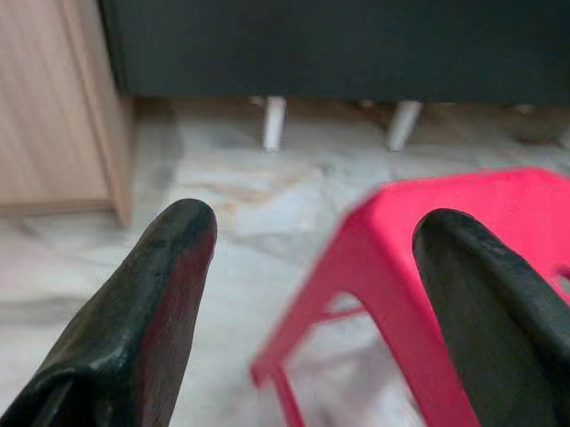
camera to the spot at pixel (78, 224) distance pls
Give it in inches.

~31.4 in

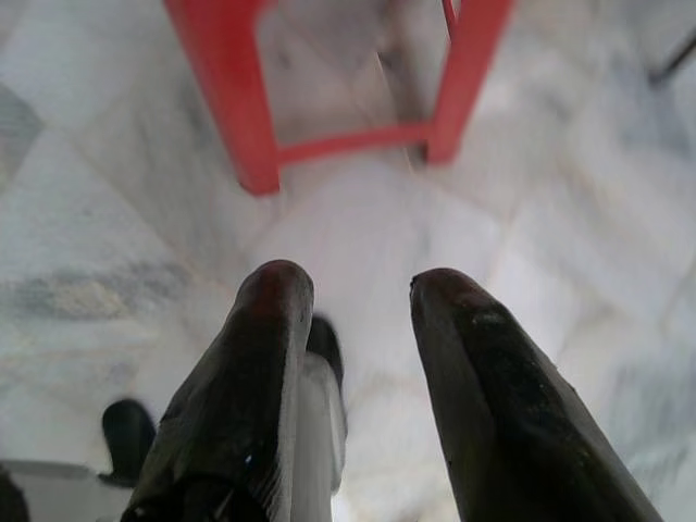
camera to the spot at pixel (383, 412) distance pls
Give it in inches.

~25.5 in

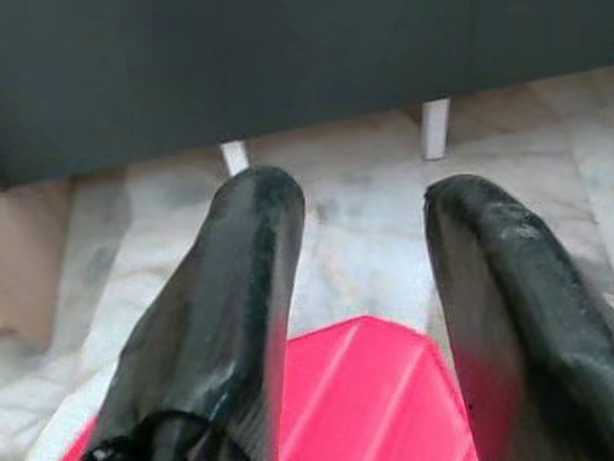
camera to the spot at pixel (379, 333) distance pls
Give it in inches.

~14.8 in

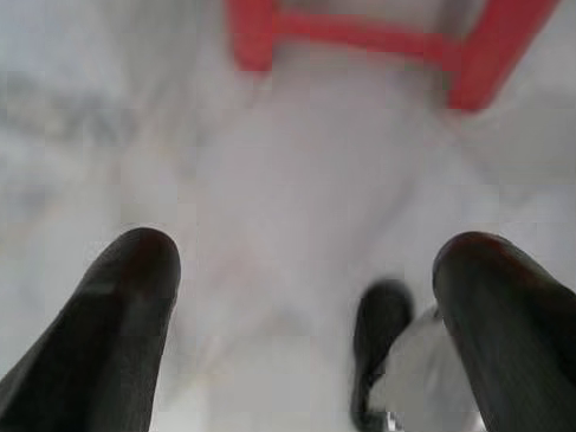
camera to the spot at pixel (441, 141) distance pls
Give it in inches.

~24.5 in

